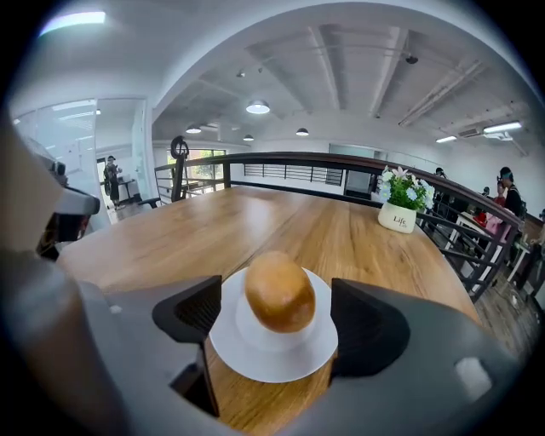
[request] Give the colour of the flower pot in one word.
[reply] White
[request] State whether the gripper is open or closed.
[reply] It is open.
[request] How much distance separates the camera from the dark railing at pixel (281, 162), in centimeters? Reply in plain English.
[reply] Around 79.3 centimetres.
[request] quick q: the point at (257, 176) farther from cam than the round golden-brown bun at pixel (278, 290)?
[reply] yes
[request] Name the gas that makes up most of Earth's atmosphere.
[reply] Nitrogen
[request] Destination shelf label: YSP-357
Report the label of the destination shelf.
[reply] YSP-357
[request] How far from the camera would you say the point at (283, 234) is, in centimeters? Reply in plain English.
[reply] Its depth is about 30.0 centimetres.
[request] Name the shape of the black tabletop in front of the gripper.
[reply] The tabletop is brown, not black.
